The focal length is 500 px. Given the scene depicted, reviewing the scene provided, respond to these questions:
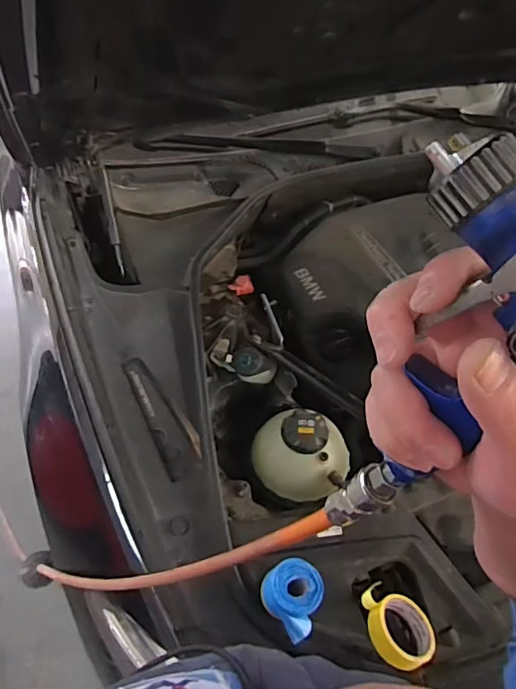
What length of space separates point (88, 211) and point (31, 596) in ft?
3.35

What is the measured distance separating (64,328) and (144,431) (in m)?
0.27

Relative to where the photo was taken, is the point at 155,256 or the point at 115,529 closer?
the point at 115,529

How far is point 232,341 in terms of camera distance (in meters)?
0.96

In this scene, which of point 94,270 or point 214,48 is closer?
point 214,48

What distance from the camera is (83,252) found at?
1.08m

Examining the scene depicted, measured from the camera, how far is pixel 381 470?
0.26 meters

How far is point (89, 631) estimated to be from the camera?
30.96 inches

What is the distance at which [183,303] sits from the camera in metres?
0.96

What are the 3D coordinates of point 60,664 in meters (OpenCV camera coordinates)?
(-0.518, 0.839, 1.308)

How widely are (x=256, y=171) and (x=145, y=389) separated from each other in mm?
661

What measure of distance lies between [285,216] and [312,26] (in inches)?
22.54

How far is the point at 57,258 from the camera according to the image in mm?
1036

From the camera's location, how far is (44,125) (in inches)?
31.64

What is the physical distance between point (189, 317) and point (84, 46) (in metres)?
0.45

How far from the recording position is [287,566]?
68.2 cm

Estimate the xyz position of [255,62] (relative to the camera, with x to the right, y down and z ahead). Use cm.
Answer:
(-0.3, -44.5, 78.8)

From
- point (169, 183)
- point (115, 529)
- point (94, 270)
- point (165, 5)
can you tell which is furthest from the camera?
point (169, 183)

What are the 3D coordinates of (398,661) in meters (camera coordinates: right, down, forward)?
(0.186, 0.420, 0.661)

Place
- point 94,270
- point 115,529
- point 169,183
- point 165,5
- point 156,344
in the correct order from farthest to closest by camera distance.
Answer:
1. point 169,183
2. point 94,270
3. point 156,344
4. point 115,529
5. point 165,5

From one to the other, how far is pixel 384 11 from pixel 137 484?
31.99 inches

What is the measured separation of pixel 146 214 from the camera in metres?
1.14

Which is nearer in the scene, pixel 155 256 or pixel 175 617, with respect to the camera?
pixel 175 617
